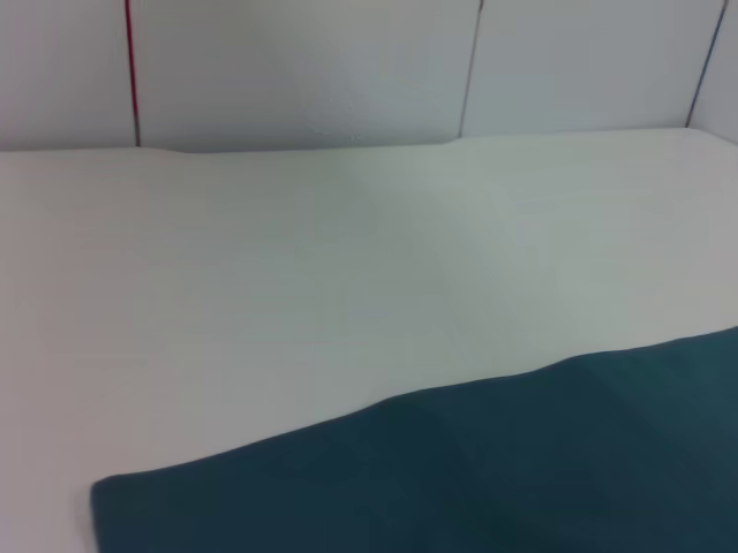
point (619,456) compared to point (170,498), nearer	point (170,498)
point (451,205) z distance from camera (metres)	0.715
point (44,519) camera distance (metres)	0.345
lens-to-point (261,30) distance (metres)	0.747
